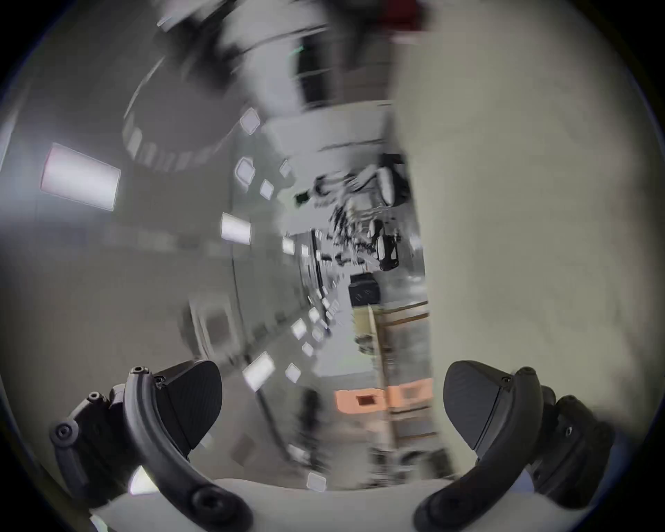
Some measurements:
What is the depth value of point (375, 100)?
0.912m

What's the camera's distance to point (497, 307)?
0.418m

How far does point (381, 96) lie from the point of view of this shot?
0.866m

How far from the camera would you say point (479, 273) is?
0.501m

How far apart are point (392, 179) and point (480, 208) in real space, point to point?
2.028m

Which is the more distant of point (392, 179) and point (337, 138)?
point (337, 138)

